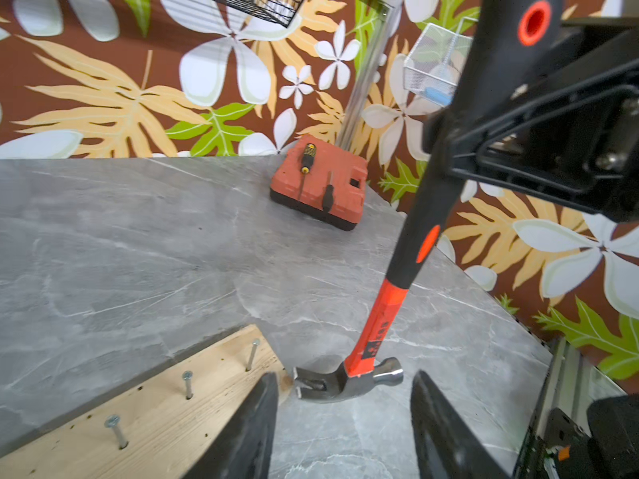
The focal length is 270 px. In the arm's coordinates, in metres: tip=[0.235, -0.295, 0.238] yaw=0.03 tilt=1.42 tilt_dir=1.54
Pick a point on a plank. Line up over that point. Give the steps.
Plank: pixel (148, 414)
Going straight down, the gripper lands: below the picture
Offset right in the picture ≈ -0.096 m
Offset up in the picture ≈ 0.051 m
Picture right, in the arm's axes = (cos(yaw), sin(yaw)) = (cos(0.03), sin(0.03)) = (1.000, 0.030)
Picture up, in the arm's axes = (-sin(yaw), cos(yaw)) = (-0.030, 1.000)
Move = offset right · picture right + offset up · picture up = -0.096 · (1.000, 0.030) + 0.051 · (-0.030, 1.000) = (-0.098, 0.048) m
Goal = tip + move = (0.235, -0.295) + (-0.098, 0.048) = (0.137, -0.247) m
Length of the move = √((-0.098)² + 0.048²) = 0.109 m
Already lined up (within 0.02 m)? 0.109 ≥ 0.02, so no
